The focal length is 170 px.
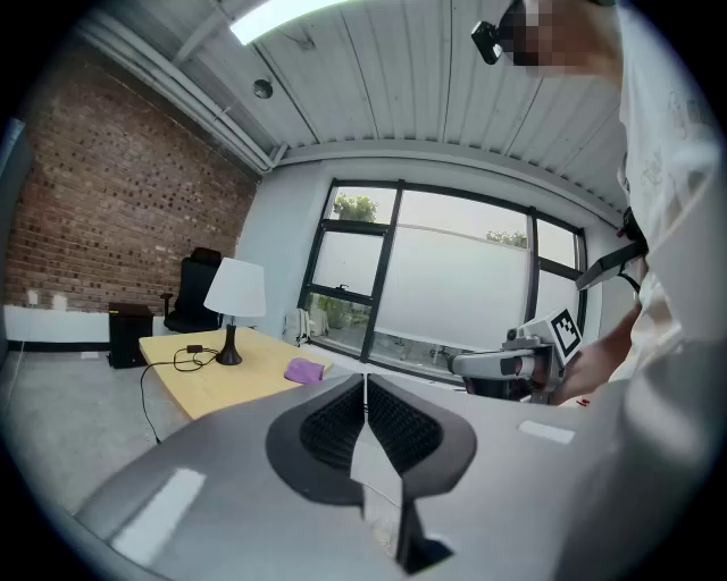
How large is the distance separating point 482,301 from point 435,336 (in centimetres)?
63.1

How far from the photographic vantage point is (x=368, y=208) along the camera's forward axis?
2021 mm

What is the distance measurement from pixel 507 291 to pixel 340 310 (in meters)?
1.922

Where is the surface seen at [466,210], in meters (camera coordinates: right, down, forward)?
(1.225, -0.946, 1.745)

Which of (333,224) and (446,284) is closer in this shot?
(446,284)

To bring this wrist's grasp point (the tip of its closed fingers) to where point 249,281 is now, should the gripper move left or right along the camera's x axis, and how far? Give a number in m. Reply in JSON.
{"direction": "left", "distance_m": 0.369}

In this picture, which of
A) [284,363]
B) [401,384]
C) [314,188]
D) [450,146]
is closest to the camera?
[401,384]

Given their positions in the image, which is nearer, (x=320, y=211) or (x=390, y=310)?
(x=390, y=310)

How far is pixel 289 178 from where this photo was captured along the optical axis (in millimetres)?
2038

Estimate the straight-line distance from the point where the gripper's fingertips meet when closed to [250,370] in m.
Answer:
0.610

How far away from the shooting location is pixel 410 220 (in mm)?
1877

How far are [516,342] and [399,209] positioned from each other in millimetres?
1972

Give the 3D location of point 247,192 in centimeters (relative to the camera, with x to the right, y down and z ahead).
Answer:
(-166.4, -141.6, 200.5)

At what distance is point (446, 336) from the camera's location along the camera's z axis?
1.668 m

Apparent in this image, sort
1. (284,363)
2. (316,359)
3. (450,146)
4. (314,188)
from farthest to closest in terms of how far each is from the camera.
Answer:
(314,188) → (450,146) → (316,359) → (284,363)

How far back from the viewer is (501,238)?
5.330 feet

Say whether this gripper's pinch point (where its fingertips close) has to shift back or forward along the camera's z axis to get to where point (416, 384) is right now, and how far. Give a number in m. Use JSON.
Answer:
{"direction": "back", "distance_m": 0.025}

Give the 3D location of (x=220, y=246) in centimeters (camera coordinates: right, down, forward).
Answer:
(-187.8, -57.9, 186.6)

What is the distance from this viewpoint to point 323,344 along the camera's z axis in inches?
76.02

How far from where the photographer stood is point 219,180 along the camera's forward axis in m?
1.564

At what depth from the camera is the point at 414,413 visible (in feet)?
0.213

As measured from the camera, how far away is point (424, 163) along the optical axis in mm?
1599

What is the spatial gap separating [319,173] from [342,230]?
0.838 m

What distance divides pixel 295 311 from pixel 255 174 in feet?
7.109

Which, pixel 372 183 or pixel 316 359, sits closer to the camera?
pixel 316 359

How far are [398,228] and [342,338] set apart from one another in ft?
4.753

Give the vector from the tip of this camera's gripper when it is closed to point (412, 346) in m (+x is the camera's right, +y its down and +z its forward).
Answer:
(0.537, 0.560, 1.663)
